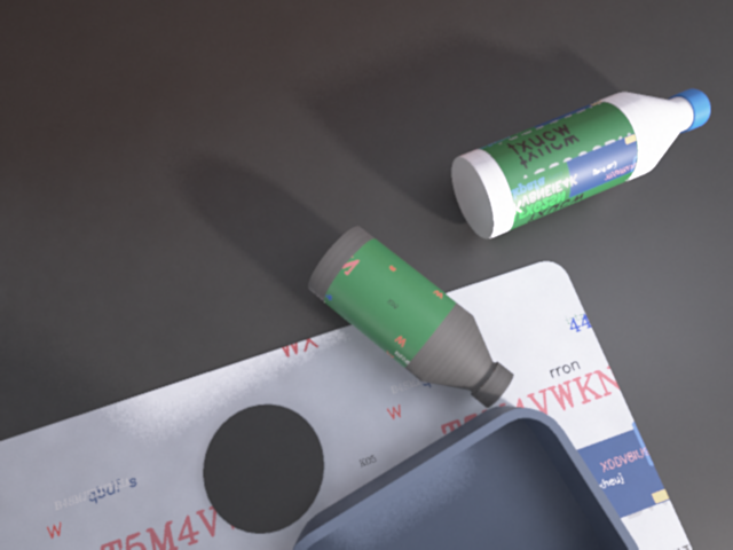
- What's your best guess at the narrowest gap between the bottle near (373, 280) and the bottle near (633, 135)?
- 6 centimetres
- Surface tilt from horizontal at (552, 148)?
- 3°
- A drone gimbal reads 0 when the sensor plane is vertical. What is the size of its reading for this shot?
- 76°
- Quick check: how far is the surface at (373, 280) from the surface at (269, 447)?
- 14 centimetres
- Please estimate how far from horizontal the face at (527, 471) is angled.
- 0°
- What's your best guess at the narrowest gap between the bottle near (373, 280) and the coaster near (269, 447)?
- 8 centimetres
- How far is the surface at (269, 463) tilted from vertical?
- 90°
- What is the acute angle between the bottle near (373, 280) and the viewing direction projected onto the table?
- 49°
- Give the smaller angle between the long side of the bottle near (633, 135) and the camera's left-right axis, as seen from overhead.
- 23°
